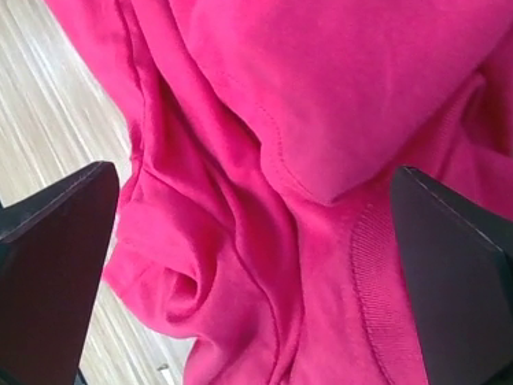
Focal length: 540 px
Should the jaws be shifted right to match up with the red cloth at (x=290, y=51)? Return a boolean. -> true
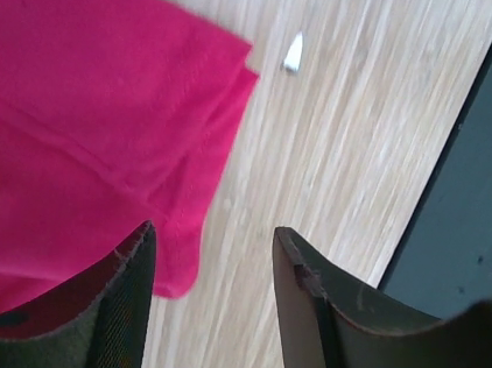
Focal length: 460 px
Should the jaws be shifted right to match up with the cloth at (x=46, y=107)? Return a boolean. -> false
